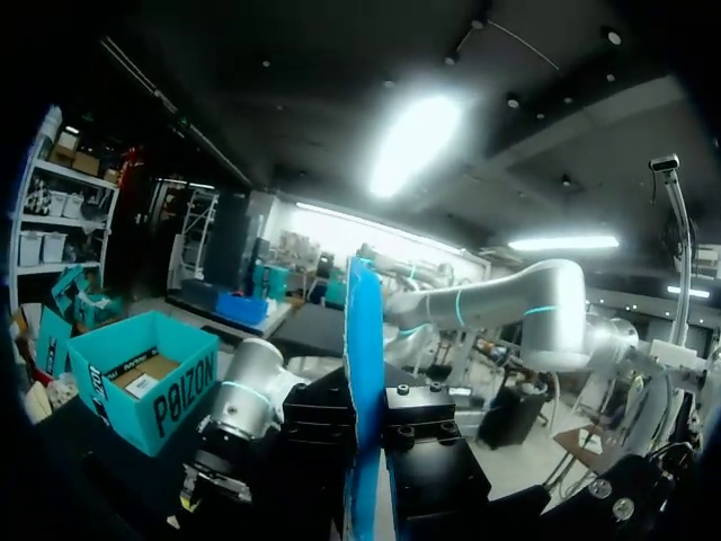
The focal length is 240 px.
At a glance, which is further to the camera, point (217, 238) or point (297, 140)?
point (297, 140)

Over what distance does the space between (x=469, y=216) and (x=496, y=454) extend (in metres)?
4.865

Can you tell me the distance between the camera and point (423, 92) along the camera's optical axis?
6.513 ft

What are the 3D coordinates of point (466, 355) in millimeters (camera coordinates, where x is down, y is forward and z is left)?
(665, 1842, -852)

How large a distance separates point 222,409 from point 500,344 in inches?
87.76

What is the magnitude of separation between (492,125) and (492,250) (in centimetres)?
399.4

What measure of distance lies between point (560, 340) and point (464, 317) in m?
0.215

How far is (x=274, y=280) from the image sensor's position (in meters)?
1.957

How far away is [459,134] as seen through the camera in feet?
8.146

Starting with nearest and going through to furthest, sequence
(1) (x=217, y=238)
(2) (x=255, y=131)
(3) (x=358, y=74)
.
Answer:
(1) (x=217, y=238) → (3) (x=358, y=74) → (2) (x=255, y=131)

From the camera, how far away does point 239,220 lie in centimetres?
163.8

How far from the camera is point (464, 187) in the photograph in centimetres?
390.8

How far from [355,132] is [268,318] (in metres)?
2.910

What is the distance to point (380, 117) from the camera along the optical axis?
2.575 metres

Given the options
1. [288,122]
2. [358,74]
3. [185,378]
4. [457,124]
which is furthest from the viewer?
[288,122]

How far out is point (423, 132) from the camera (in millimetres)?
2186

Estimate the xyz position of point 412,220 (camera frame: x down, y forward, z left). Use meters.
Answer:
(-1.390, 5.576, -1.097)

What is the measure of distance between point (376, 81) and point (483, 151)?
1.666 meters

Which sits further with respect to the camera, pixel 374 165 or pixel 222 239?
pixel 374 165

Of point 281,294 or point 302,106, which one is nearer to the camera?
point 281,294

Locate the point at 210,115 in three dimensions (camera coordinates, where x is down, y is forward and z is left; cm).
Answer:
(-265.8, 256.3, 257.7)

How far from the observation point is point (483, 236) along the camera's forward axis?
18.814 ft

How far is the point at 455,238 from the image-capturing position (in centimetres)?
568.5
